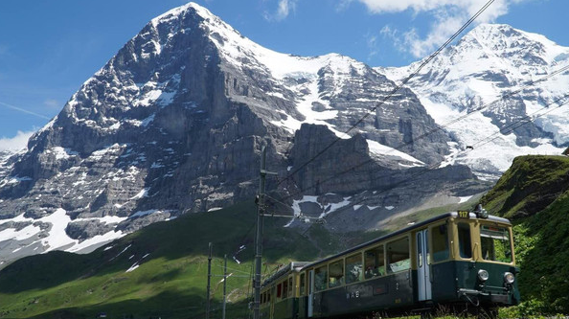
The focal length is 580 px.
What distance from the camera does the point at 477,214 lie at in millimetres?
23715

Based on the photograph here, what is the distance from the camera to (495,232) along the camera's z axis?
24078 mm

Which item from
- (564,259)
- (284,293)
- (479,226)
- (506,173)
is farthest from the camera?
(506,173)

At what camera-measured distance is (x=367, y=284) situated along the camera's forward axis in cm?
2714

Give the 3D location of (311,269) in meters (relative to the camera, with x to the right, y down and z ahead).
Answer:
(1.62, 6.50, 34.26)

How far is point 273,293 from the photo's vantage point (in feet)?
142

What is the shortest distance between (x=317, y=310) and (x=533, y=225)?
695 inches

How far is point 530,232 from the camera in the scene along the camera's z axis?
38979 millimetres

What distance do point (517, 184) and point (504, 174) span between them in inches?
669

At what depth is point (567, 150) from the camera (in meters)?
48.7

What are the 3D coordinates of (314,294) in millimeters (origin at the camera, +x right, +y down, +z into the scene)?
(1746, 7769, 33395)

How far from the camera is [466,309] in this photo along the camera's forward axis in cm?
2160

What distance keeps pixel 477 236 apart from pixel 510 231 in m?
2.31

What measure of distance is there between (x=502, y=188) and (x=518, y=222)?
2399cm

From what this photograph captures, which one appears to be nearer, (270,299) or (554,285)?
(554,285)

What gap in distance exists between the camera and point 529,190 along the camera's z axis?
56274 millimetres

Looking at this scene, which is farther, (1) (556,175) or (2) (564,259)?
(1) (556,175)

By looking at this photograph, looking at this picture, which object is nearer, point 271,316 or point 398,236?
point 398,236

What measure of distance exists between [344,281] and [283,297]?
11.3 m

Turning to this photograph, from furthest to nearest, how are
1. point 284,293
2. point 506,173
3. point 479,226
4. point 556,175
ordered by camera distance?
point 506,173, point 556,175, point 284,293, point 479,226

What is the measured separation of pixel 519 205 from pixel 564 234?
886 inches

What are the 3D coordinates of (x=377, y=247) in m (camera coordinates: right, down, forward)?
(4.31, 4.06, 26.70)

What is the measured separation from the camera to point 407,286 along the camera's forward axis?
24269mm
